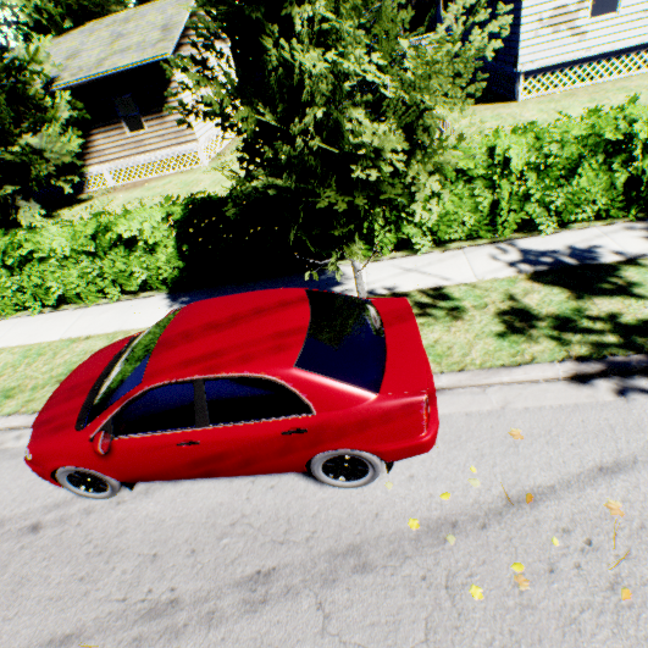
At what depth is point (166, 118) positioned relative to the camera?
1651 centimetres

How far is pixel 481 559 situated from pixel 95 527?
4.03 meters

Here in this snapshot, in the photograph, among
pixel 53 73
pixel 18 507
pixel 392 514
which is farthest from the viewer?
pixel 53 73

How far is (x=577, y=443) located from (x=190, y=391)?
12.8 ft

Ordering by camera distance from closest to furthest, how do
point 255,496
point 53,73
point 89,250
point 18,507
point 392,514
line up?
point 392,514 → point 255,496 → point 18,507 → point 89,250 → point 53,73

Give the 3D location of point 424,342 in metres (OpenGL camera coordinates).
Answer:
(1.38, -0.25, -5.55)

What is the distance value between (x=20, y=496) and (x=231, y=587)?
10.9 ft

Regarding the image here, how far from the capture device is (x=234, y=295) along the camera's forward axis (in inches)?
181

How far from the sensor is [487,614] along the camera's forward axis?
3.21 meters

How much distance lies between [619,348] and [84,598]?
6.39 metres

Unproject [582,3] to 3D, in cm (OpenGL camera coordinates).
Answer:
(861, 1074, -1305)

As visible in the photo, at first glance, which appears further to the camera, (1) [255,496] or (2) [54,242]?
(2) [54,242]

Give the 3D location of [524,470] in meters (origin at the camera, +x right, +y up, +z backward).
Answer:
(1.96, -1.44, -4.03)

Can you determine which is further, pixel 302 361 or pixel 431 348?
pixel 431 348

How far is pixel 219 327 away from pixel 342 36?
115 inches

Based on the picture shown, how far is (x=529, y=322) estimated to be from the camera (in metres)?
5.46

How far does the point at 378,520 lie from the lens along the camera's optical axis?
390 centimetres

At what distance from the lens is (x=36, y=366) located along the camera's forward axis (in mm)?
7030

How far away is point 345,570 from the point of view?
3.62 metres

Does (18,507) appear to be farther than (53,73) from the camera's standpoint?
No

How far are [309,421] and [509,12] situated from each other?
17610 mm

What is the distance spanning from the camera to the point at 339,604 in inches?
135

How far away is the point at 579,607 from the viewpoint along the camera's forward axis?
315cm
